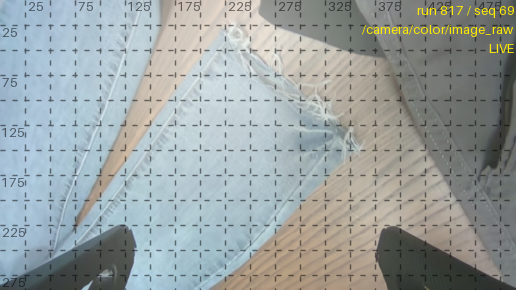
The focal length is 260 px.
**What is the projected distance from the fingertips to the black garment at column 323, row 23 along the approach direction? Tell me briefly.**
The black garment at column 323, row 23: 10.2 cm.

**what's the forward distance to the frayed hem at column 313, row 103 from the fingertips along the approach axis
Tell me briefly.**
Something like 11.2 cm.

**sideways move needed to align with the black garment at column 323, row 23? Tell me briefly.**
Approximately 4.1 cm right.

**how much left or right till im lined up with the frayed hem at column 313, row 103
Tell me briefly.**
Roughly 4.1 cm right.

